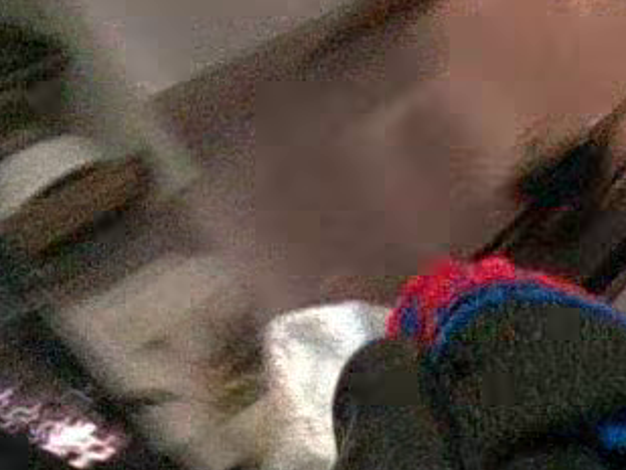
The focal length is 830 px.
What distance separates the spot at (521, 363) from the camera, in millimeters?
About 66 mm.
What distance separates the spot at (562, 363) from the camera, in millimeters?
About 65 mm.
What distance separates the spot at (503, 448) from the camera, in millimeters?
About 60 mm.
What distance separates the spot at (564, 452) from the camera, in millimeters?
About 60 mm.
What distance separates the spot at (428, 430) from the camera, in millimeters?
About 62 mm.
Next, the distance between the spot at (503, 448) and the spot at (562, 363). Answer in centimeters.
About 0.9 cm.
